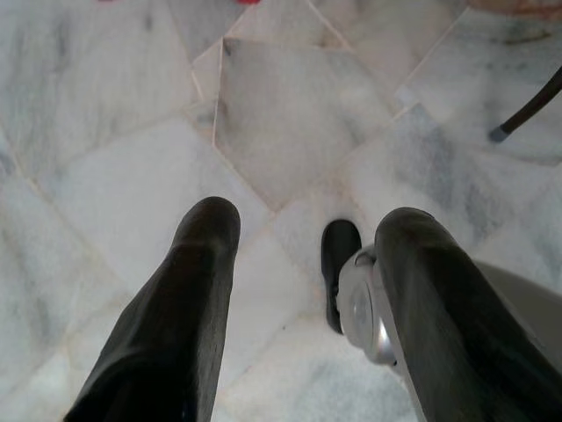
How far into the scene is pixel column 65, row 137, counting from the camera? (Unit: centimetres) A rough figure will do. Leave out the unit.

65

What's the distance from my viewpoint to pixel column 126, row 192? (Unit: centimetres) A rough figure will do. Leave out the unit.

64

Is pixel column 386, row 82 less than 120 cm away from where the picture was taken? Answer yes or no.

yes

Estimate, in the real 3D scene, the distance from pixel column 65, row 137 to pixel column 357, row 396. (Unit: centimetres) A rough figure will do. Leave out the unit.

70

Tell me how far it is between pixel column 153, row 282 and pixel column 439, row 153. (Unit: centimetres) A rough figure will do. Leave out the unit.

66

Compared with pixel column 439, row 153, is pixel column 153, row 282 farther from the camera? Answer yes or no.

no

